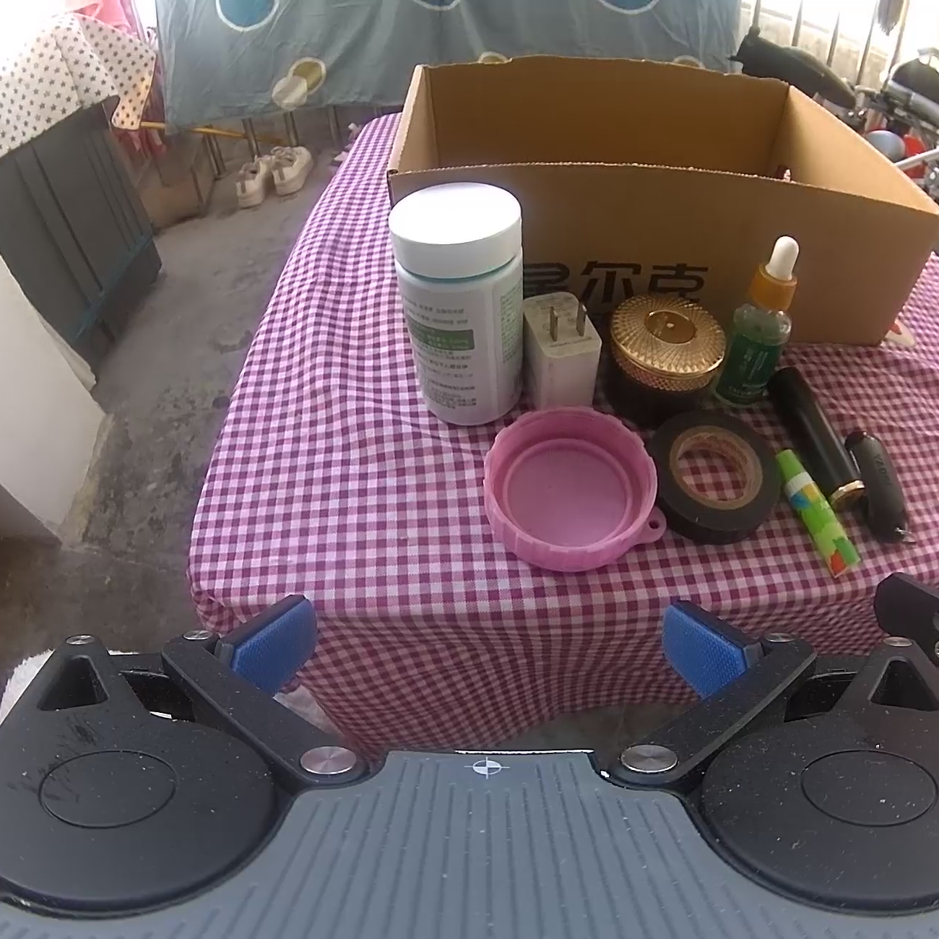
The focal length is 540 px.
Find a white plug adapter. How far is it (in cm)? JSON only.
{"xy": [559, 351], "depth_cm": 22.5}
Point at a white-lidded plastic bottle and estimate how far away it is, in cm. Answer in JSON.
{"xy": [456, 304], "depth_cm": 19.6}
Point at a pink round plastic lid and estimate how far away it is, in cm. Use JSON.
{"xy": [568, 488], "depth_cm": 23.5}
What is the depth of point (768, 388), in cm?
25.5
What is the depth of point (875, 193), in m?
0.24
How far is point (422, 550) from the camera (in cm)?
22.8
